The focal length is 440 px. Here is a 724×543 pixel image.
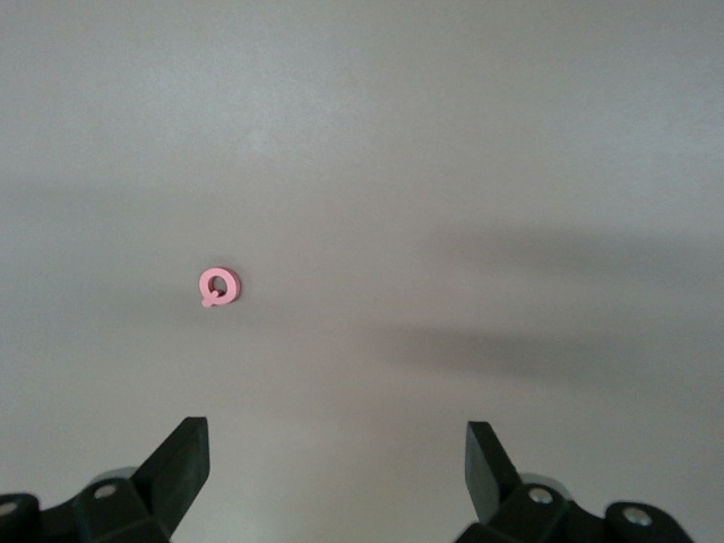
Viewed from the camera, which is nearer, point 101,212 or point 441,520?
point 101,212

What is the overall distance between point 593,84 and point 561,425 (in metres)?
0.267

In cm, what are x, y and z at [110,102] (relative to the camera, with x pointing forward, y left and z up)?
(34.6, 20.4, 13.9)

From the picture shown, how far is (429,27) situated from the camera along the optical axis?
30.7 cm

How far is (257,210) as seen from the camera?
0.353 m

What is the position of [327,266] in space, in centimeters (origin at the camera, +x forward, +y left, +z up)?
(35.7, 3.1, 0.8)

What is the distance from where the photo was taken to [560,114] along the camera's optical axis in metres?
0.310

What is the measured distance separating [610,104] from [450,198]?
126 mm

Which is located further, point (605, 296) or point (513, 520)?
point (605, 296)

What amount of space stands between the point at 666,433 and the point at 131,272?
0.470m

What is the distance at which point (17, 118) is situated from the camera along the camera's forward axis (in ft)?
1.176

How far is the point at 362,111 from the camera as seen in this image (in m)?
0.325

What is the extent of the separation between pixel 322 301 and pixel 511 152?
0.186 metres

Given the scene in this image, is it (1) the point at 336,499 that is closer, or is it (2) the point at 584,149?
(2) the point at 584,149

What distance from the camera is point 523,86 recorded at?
1.011ft

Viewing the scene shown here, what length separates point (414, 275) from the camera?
350mm

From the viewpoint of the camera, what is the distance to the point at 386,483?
39.8 centimetres

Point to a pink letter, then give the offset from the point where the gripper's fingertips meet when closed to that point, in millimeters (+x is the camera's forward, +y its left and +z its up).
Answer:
(218,289), offset (207, 114, 51)
